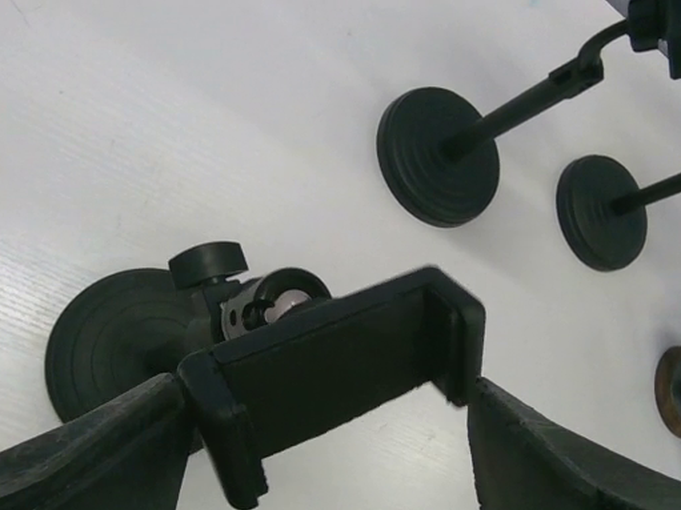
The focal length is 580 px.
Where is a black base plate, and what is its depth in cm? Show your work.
Location: (444, 189)
Edge pixels: (405, 93), (468, 220)
Size in pixels = √((468 − 405)² + (220 − 93)²) = 142 px
Physical size ≈ 10.8 cm
Depth = focal length × physical size ÷ size in pixels = 580 × 10.8 ÷ 142 = 44.1 cm
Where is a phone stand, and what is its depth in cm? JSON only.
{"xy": [437, 152], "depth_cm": 44.5}
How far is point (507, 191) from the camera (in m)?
0.498
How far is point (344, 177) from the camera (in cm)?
42.1
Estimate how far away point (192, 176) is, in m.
0.366
